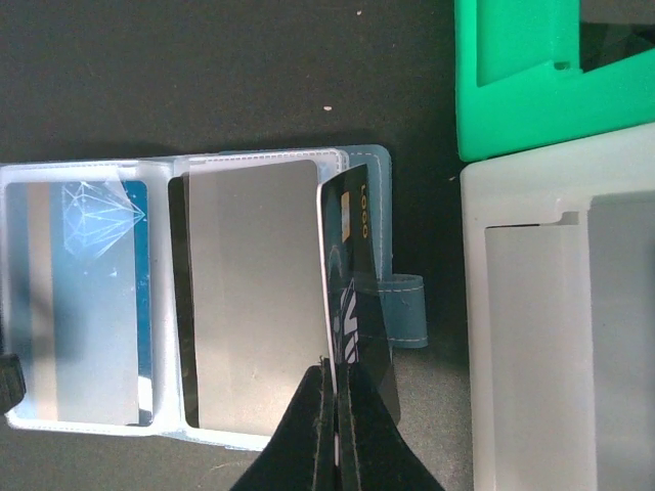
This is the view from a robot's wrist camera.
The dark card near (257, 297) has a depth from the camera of 12.5 centimeters.
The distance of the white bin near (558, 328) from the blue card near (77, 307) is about 14.8 centimeters.
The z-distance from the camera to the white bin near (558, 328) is 8.1 centimeters.
